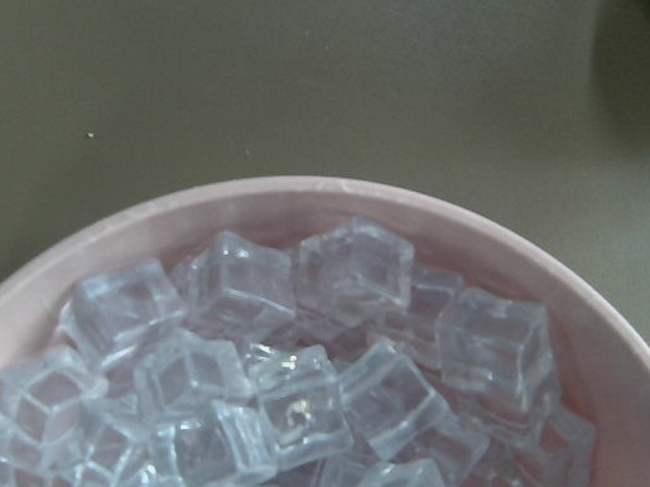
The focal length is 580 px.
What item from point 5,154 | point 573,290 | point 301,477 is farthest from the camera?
point 5,154

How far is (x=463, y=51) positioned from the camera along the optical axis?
23.2 cm

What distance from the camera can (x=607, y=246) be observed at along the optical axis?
23.2 centimetres

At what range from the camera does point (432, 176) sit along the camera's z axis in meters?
0.23

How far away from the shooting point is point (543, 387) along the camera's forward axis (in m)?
0.16

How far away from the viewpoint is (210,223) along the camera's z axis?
0.488ft

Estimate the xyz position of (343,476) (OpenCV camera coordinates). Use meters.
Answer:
(0.005, 0.065, 0.164)

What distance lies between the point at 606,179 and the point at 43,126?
0.22m

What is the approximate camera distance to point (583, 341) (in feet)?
0.49

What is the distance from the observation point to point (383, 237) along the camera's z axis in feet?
0.50

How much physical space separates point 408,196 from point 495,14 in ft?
0.43

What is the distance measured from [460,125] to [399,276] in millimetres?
100

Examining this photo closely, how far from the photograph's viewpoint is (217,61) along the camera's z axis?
9.00 inches

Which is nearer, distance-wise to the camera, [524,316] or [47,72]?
[524,316]

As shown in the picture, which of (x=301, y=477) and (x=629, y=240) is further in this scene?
(x=629, y=240)

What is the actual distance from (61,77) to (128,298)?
4.75 inches

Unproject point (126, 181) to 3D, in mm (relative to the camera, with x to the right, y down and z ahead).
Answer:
(-78, -24, 227)

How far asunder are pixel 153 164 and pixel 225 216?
95mm

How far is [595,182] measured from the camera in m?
0.23

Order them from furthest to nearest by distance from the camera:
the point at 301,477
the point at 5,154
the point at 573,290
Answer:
the point at 5,154 > the point at 301,477 > the point at 573,290

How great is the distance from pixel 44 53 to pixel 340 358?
6.60 inches

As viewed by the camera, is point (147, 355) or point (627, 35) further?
point (627, 35)

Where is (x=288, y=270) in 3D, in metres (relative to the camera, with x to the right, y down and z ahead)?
(-0.010, 0.007, 0.162)
